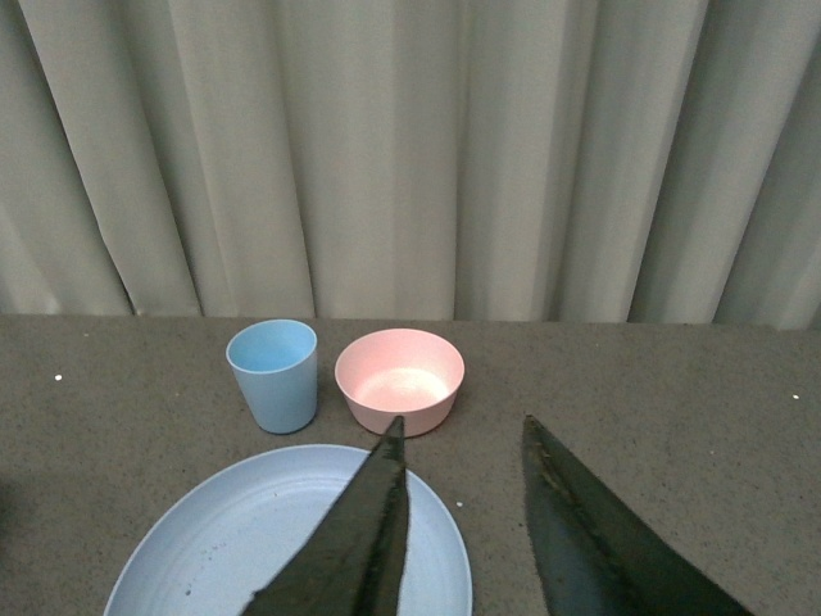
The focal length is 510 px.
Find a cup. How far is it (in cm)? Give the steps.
Pixel: (272, 356)
Opposite edges: (271, 320), (271, 431)
Size in pixels = 431 − 320 = 111 px
Real size ≈ 10.1 cm
Depth = focal length × real size / size in pixels = 510 × 10.1 / 111 = 46.4 cm
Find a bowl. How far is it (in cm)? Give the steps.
Pixel: (406, 372)
Opposite edges: (338, 382), (461, 382)
Size in pixels = 461 − 338 = 123 px
Real size ≈ 11.5 cm
Depth = focal length × real size / size in pixels = 510 × 11.5 / 123 = 47.7 cm
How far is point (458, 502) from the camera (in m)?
0.40
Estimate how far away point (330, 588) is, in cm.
5.8
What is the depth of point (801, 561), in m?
0.36
